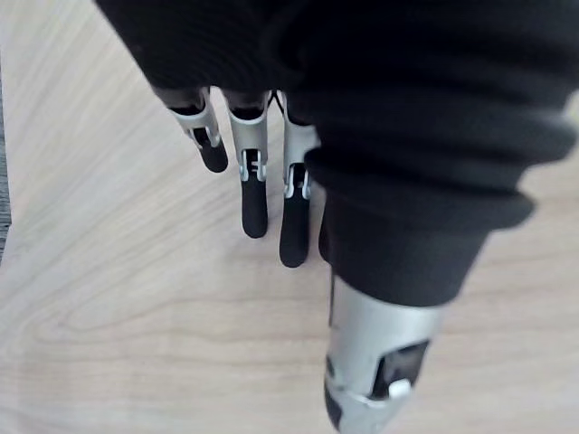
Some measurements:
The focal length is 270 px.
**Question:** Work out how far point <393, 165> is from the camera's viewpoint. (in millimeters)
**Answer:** approx. 50 millimeters

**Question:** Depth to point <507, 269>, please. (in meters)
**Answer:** approx. 0.113 meters

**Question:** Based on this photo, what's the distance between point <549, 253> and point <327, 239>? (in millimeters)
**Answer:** approx. 92 millimeters

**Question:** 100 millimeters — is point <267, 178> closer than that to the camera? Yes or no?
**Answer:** no

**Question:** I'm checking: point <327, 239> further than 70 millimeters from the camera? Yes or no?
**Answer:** yes

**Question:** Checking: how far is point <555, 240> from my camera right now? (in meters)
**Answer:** approx. 0.107 meters

